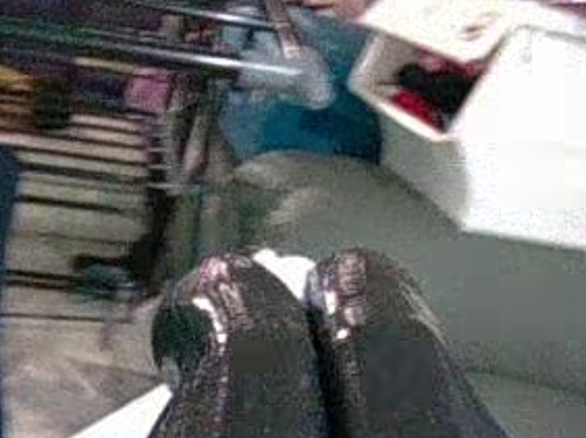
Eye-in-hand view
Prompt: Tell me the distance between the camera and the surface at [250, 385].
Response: Around 69 millimetres.

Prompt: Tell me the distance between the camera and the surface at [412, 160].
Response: Around 1134 millimetres.

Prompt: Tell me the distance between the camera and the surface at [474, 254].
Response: Around 1016 millimetres.

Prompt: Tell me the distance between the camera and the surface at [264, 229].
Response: Around 1056 millimetres.

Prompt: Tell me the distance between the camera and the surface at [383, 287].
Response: Around 86 millimetres.

